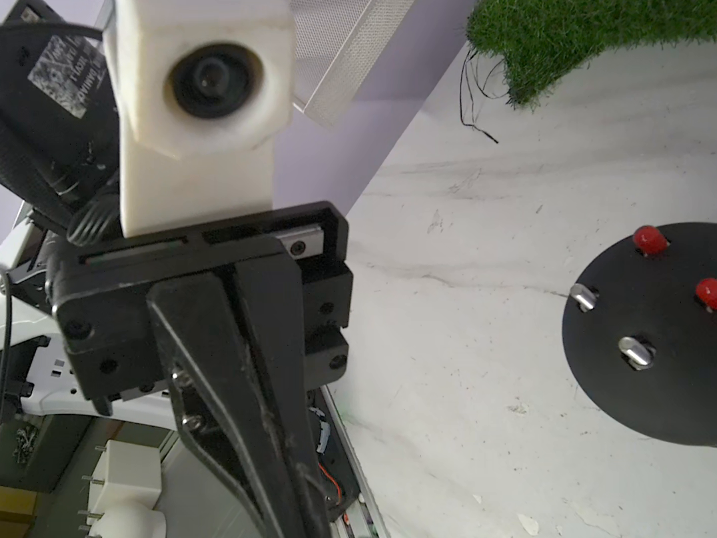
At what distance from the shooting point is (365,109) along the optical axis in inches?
28.18

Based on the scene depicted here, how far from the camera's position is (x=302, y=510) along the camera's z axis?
103mm

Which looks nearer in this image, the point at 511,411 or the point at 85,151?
the point at 85,151

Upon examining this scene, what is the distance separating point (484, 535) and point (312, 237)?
327mm

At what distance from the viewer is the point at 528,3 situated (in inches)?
19.74

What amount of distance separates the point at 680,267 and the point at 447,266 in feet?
0.93

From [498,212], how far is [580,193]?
0.08m

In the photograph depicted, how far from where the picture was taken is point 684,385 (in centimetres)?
24.5

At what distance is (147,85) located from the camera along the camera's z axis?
0.287 feet

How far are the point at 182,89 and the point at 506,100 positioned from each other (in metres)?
0.54

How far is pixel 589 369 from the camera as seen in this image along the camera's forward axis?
0.28 metres

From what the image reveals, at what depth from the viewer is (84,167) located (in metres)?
0.17

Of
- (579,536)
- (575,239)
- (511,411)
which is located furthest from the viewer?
(575,239)

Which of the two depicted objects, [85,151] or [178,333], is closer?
[178,333]

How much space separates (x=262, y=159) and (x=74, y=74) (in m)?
0.09

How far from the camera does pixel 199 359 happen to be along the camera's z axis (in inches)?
4.54

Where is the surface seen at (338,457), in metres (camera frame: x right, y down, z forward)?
(-0.026, 0.209, 0.518)

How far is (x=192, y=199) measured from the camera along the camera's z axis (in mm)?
139

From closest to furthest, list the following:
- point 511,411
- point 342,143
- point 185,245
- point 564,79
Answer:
point 185,245
point 511,411
point 564,79
point 342,143

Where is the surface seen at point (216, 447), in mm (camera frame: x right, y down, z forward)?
(-47, 55, 139)

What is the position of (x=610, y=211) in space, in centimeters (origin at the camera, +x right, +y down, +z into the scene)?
(20.9, -4.3, 42.3)

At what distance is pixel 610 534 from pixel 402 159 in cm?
48.5
